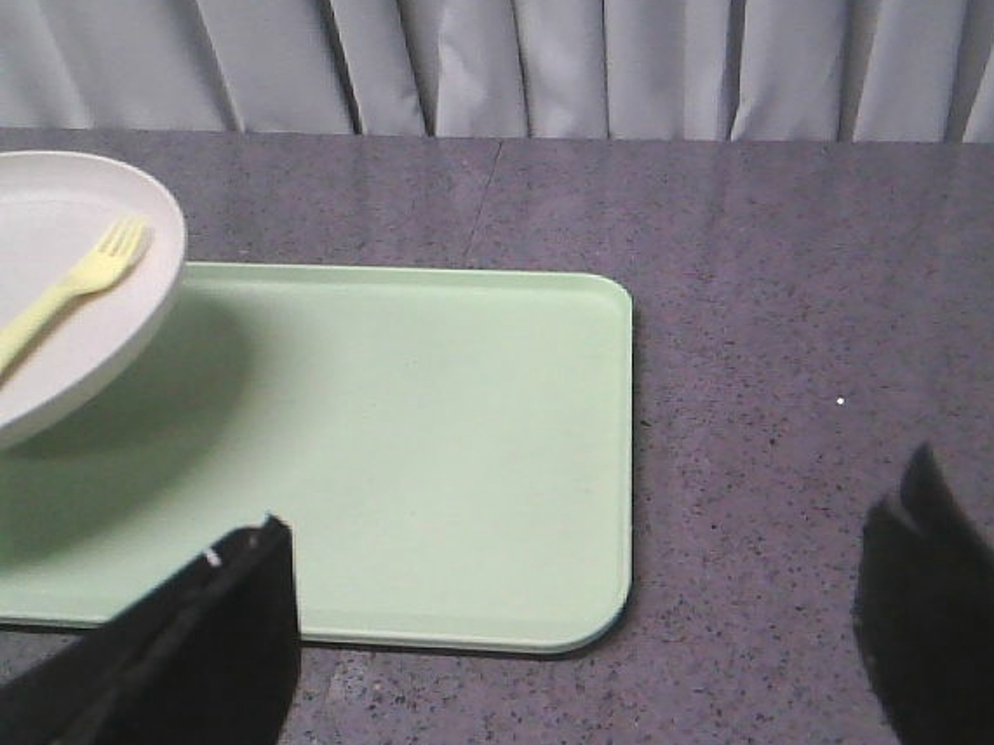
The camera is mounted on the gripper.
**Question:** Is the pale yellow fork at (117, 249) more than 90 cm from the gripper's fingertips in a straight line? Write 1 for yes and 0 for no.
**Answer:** 0

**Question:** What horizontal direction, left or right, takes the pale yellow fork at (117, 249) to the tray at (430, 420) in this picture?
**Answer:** Right

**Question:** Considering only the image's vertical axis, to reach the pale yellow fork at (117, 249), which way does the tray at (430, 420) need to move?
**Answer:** Up

